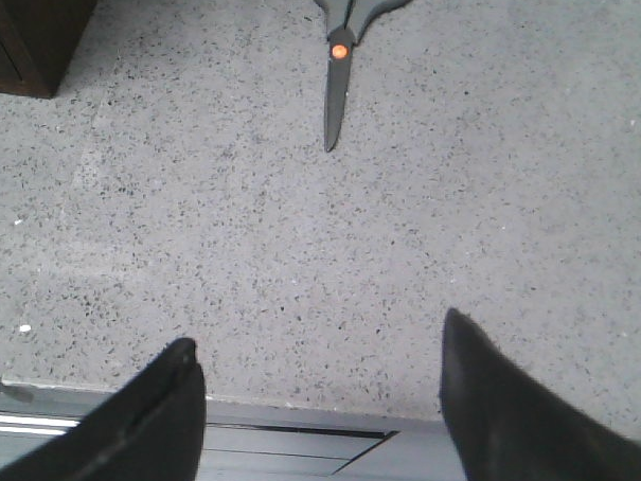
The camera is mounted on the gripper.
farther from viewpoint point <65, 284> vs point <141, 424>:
Point <65, 284>.
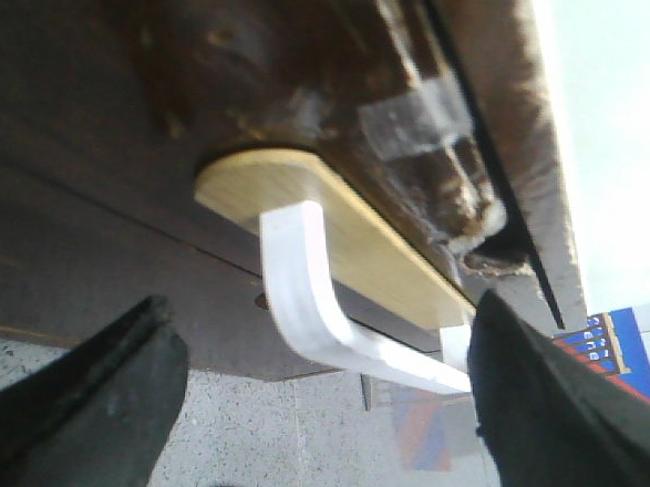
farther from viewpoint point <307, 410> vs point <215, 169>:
Point <307, 410>.
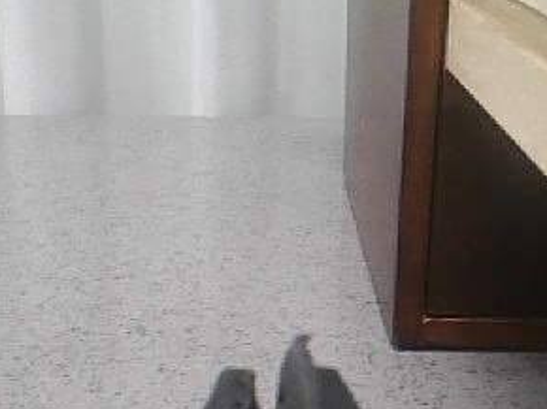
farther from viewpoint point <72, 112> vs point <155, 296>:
Point <72, 112>.
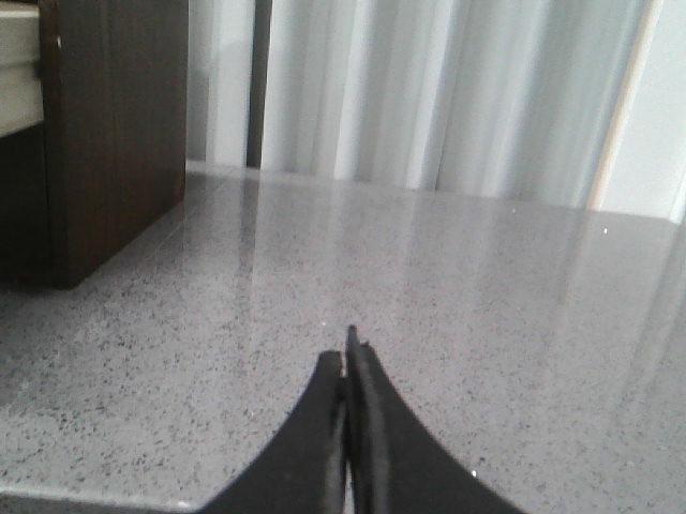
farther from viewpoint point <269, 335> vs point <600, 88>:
Point <600, 88>.
